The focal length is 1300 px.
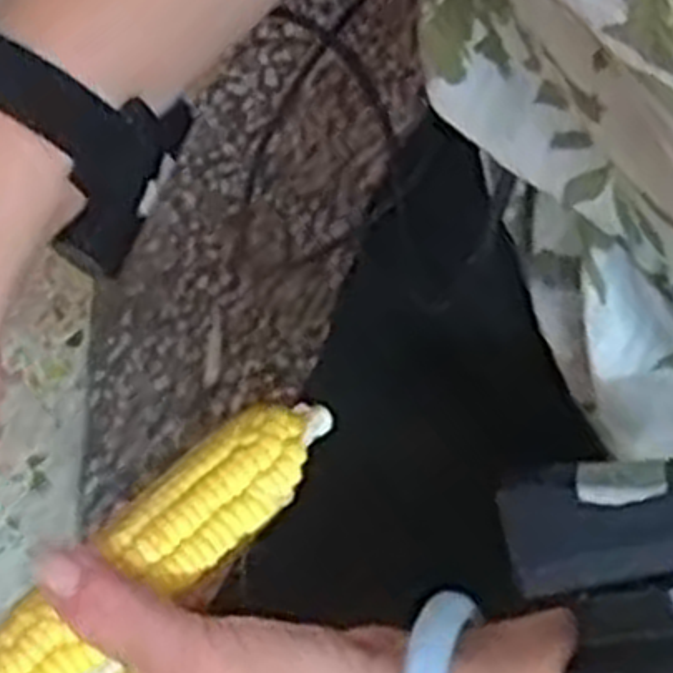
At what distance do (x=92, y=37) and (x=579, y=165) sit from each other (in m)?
0.154

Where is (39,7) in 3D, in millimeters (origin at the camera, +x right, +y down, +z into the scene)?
(-91, -101, 387)

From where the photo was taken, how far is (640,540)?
0.357 meters

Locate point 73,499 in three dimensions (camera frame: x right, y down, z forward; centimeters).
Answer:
(-22.5, 13.9, 111.0)

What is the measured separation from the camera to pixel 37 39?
39.0 centimetres

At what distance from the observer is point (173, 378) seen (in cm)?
113.0

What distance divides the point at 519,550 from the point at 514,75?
0.138m

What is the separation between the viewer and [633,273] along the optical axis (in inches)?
16.41

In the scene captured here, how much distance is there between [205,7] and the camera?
1.352 feet

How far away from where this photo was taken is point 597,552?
1.181 ft

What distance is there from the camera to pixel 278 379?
1.126 m

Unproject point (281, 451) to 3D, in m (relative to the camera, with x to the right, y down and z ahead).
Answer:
(-0.019, 0.038, 0.441)

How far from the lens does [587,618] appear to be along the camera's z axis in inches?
14.19

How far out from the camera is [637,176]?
1.132 feet
